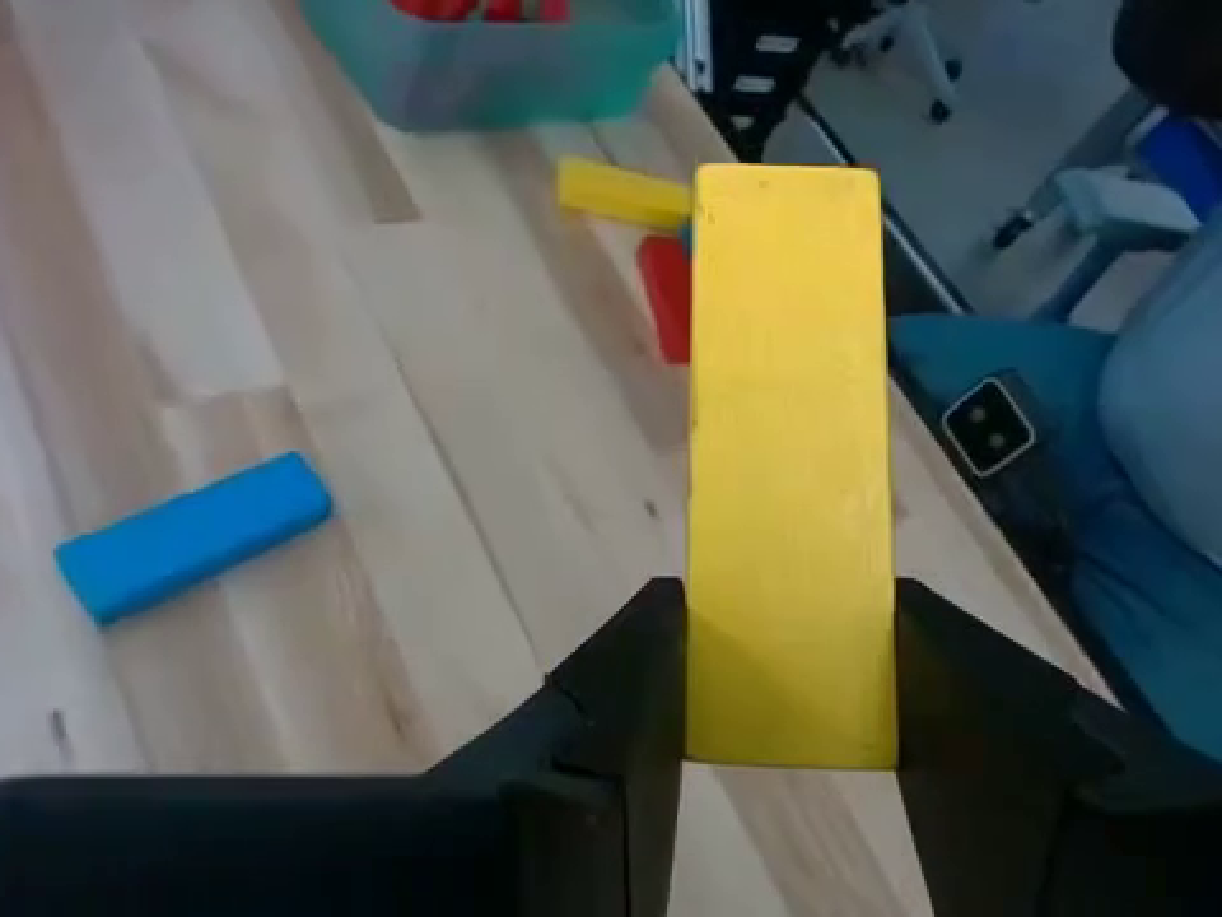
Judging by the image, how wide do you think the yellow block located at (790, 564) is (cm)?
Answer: approx. 2.4 centimetres
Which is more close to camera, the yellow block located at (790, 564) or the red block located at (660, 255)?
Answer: the yellow block
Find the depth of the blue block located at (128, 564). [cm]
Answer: approx. 24.9 centimetres
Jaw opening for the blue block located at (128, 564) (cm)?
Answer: approx. 2.7 centimetres
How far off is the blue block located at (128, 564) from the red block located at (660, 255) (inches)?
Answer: approx. 11.1 inches
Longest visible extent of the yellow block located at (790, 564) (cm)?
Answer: approx. 7.7 centimetres
